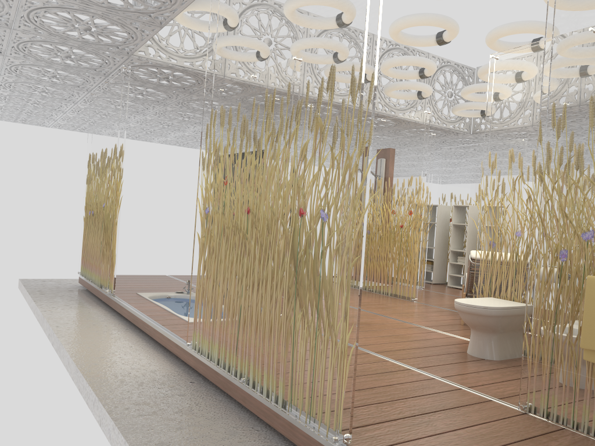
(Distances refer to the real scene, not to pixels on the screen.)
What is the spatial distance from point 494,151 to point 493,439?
281cm

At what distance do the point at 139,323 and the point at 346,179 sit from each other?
127 inches

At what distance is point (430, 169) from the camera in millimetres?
8611

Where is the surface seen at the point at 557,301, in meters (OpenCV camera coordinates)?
(1.38, 0.41, 2.72)

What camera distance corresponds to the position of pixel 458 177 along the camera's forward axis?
31.5 ft

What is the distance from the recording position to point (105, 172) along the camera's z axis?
20.6ft

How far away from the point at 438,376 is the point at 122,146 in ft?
14.0

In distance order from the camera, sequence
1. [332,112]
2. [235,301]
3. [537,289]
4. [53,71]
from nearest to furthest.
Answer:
[332,112], [537,289], [235,301], [53,71]

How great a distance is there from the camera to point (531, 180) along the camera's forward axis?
4.25 m

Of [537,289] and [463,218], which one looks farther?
[463,218]

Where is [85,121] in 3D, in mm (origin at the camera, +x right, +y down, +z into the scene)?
(-4507, -2164, 10934)

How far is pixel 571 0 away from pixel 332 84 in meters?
1.45

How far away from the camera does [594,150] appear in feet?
8.57

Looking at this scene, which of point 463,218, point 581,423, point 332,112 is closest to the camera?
point 332,112

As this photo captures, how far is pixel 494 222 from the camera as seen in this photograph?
4.53m

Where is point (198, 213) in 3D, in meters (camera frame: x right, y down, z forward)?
(-0.71, -0.06, 3.69)

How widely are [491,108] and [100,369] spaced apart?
388cm

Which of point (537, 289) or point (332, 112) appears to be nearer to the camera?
point (332, 112)

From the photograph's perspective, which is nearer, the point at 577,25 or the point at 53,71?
the point at 577,25

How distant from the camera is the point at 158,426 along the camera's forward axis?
2.73 metres

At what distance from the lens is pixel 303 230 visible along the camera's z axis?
2.54 meters

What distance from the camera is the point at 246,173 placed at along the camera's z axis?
3.10 meters

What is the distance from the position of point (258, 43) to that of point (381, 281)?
507 cm
